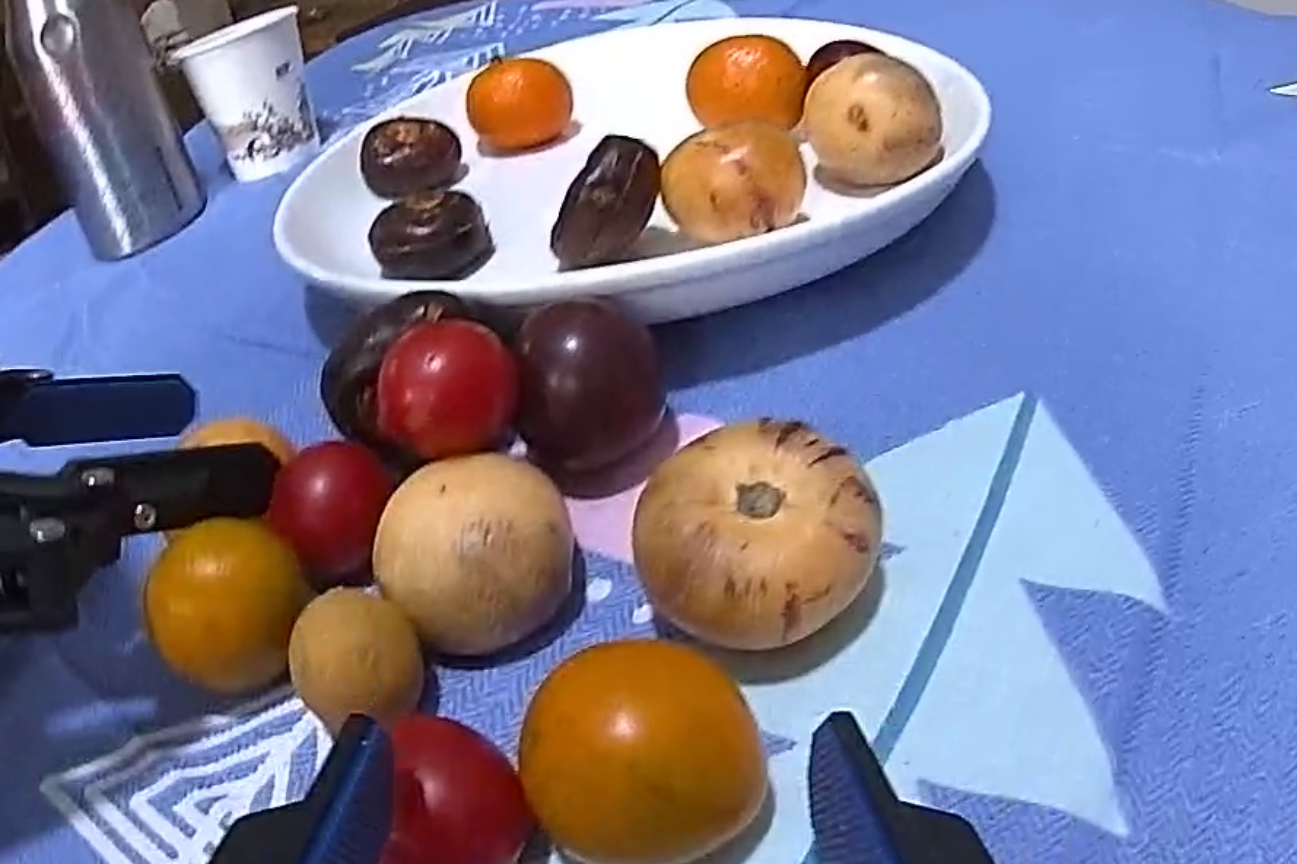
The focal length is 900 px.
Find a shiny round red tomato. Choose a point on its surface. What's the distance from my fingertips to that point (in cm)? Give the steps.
Where the fingertips would meet: at (613, 753), depth ≈ 12.9 cm
Shiny round red tomato: at (327, 501), depth ≈ 19.3 cm
Ahead = object depth - fingertip depth = 19.3 - 12.9 = 6.4 cm
Right of the fingertips ≈ -6.3 cm
Down from the fingertips ≈ -3.7 cm
Straight-line distance = √(ahead² + right² + down²) = √(6.4² + (-6.3)² + (-3.7)²) = 9.7 cm
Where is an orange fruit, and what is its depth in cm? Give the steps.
Location: (644, 764)
Edges: (526, 789), (753, 719)
Span in pixels = √((753 - 526)² + (789 - 719)²) = 238 px
Real span ≈ 3.6 cm
Depth = focal length · real span / span in pixels = 900 · 3.6 / 238 = 13.6 cm
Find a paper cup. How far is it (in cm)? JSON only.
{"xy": [247, 72], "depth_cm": 40.4}
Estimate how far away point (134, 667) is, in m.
0.198
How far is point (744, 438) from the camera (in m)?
0.169
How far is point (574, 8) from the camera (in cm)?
56.2
